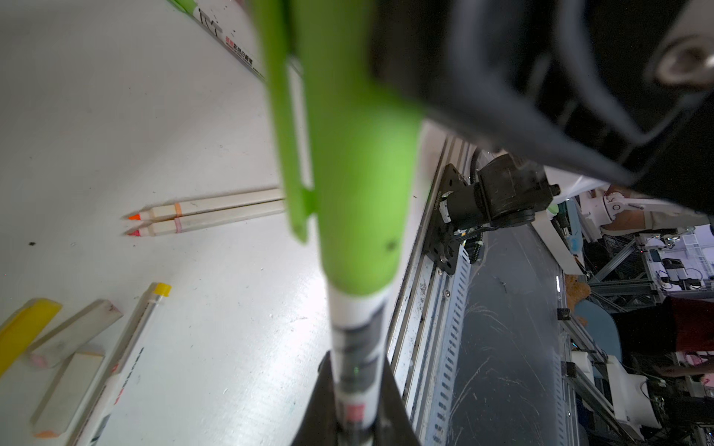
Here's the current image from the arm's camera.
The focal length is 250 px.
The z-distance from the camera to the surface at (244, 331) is 207 mm.
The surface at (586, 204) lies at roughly 1020 mm from the camera.
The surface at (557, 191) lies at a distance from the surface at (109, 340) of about 448 mm.
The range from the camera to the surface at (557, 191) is 308 mm.
